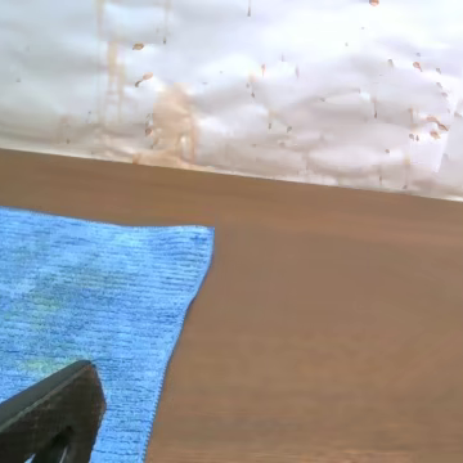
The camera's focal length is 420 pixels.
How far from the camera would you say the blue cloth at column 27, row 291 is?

~13.5 in.

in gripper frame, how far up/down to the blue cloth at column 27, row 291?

4.8 in down.

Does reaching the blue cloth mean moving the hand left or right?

Left.

